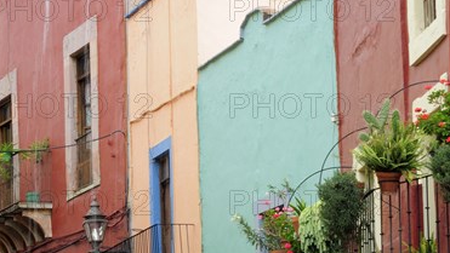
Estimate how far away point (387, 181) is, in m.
15.734
